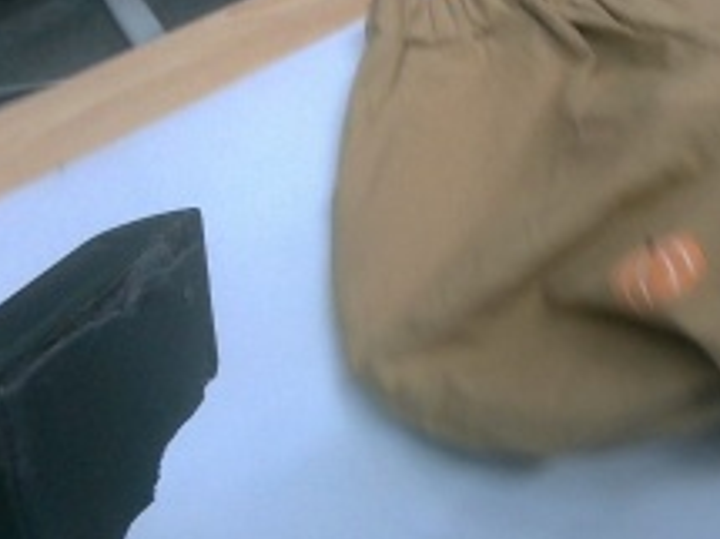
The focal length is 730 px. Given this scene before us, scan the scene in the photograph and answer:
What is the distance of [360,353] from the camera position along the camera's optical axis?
257 millimetres

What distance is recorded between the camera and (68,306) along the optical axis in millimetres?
74

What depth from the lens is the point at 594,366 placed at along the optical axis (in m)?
0.225

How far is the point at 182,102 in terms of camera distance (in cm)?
40.0

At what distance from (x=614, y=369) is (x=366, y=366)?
0.083 meters

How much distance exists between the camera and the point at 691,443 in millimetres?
213

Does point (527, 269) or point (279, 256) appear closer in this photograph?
point (527, 269)

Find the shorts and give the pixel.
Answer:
[708,132]

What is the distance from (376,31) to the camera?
1.140 feet

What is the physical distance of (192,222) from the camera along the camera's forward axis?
0.291ft

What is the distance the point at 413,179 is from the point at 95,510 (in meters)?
0.238

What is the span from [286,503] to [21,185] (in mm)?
234

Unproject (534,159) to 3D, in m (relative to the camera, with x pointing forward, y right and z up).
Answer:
(0.289, 0.071, 0.045)

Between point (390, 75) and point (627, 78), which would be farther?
point (390, 75)

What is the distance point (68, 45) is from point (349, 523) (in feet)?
5.073

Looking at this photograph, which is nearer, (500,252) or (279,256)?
(500,252)

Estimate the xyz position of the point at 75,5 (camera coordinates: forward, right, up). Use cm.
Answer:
(164.0, -60.2, 57.1)

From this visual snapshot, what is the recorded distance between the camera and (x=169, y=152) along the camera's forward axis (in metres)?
0.345
